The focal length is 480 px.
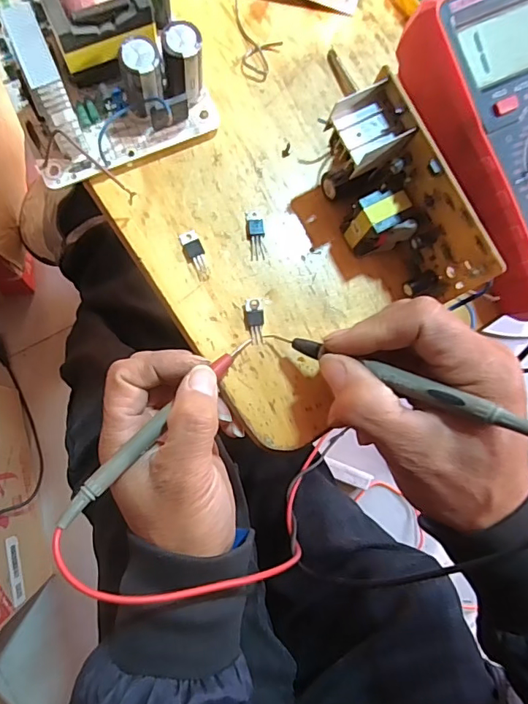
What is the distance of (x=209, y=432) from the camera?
24.0 cm

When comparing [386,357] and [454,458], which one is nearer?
[454,458]

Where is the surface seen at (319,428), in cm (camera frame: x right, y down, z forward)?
(3.2, 4.6, 28.6)

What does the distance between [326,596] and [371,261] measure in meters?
0.300

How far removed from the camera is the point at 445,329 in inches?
9.03

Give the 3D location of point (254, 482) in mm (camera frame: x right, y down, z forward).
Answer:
(-10, 127, 456)

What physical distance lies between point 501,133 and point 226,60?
16.7cm

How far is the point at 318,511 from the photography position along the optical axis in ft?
1.480

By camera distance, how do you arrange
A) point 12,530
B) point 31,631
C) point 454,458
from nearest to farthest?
point 454,458, point 12,530, point 31,631

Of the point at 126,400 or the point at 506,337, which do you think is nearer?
the point at 126,400

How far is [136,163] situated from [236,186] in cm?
6.2

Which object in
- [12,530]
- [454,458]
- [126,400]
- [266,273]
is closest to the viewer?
[454,458]

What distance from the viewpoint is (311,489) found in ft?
1.532

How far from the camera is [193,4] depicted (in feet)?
1.054

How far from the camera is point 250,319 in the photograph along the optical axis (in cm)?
28.9

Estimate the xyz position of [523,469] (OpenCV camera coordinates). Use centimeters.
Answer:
(12.6, 5.9, 24.3)

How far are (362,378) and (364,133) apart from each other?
0.128 metres

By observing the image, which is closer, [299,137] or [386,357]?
[386,357]

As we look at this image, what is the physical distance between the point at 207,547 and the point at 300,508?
21.5 cm

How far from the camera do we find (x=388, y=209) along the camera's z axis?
0.278 m

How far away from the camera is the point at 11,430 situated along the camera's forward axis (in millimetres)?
698

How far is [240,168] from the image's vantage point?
307 mm

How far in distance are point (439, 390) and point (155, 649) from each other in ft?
0.648
